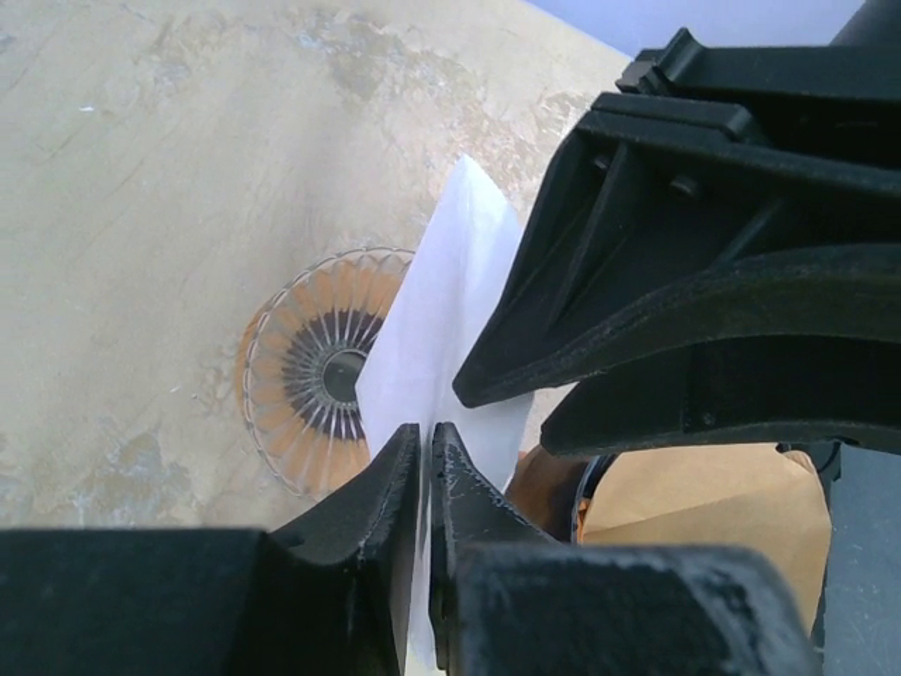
Input: what's the forward distance to the white coffee filter at (451, 282) from the fingertips along the gripper's axis
a) 2.9 cm b) 8.2 cm c) 5.8 cm d) 4.1 cm
Output: d)
